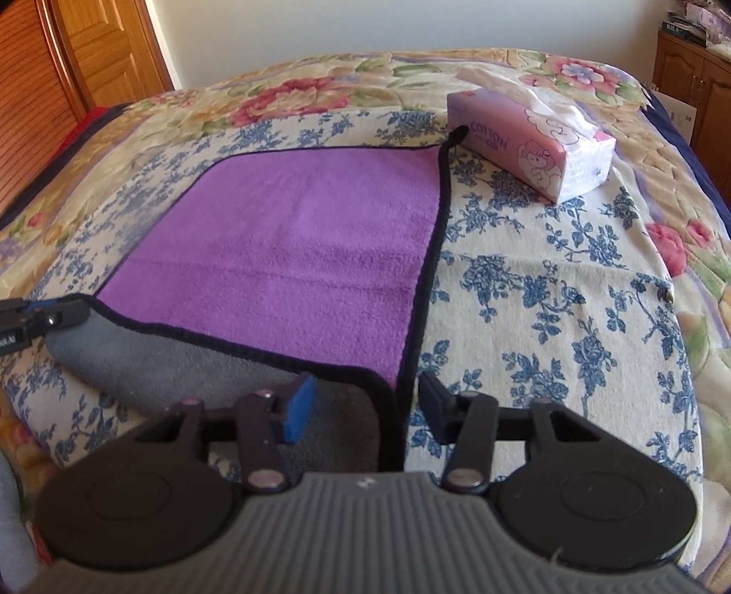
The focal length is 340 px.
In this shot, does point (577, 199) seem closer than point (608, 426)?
No

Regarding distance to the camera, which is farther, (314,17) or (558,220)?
(314,17)

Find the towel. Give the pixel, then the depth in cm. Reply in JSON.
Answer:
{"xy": [297, 238], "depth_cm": 23.8}

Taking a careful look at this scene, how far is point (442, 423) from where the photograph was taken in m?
0.090

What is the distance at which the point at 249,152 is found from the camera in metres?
0.366

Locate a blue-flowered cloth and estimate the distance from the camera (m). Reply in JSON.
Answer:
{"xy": [548, 297], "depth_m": 0.188}

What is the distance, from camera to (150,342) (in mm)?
190

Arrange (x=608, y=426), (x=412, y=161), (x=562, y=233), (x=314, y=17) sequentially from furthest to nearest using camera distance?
(x=314, y=17), (x=412, y=161), (x=562, y=233), (x=608, y=426)

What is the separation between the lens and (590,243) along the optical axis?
0.703 ft

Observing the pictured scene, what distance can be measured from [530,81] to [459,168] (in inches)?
17.15

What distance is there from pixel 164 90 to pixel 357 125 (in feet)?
5.775

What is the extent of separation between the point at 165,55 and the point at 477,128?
196.5 cm

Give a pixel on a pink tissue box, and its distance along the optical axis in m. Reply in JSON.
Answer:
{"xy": [530, 151], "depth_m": 0.233}

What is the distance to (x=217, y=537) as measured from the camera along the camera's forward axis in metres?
0.039

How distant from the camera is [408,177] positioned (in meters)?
0.280

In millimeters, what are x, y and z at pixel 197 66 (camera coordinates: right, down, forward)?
(-924, -1275, 1349)

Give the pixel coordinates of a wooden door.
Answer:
[92, 55]

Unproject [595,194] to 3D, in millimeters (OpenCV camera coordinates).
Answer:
(213, -98, 252)

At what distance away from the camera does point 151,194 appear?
35.8 centimetres

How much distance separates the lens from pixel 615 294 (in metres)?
0.179

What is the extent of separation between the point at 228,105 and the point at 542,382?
763 mm
